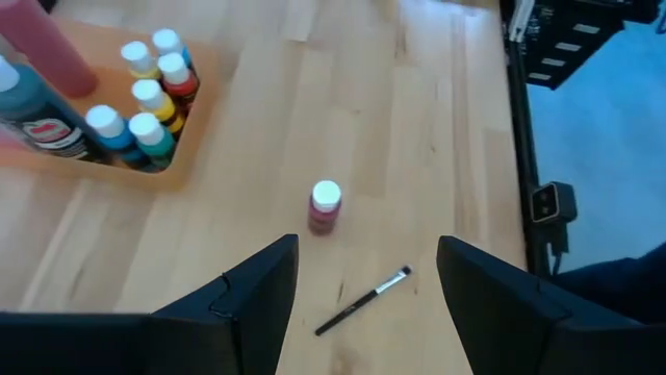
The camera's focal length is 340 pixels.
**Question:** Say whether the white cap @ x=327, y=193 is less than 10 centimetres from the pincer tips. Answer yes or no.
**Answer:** No.

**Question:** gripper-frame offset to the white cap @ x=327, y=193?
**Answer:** Left: 2.0 centimetres, down: 5.8 centimetres, forward: 21.0 centimetres.

